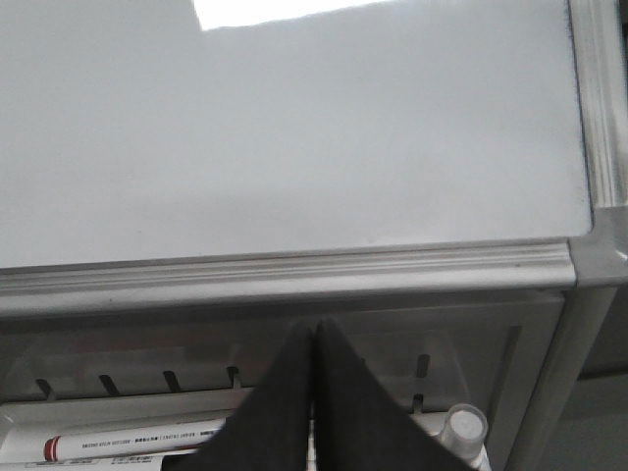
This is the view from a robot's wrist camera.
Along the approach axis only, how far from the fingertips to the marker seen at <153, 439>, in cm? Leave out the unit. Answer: 13
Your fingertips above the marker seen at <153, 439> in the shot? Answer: yes
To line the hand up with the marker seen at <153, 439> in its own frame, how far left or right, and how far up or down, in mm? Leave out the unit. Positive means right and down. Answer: [-99, 154]
